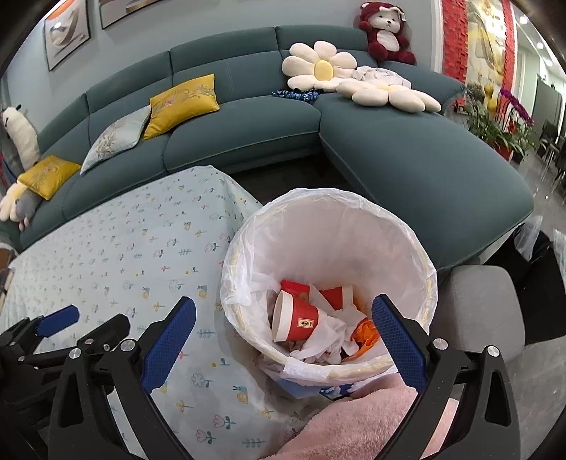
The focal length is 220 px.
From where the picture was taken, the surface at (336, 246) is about 37 centimeters away.
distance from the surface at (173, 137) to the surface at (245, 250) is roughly 85 centimeters
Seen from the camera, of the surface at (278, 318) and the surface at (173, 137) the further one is the surface at (173, 137).
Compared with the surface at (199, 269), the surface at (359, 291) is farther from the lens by 11 centimeters.
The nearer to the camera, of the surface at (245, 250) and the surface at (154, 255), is the surface at (245, 250).
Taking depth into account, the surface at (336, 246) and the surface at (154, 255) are 31 centimeters apart.
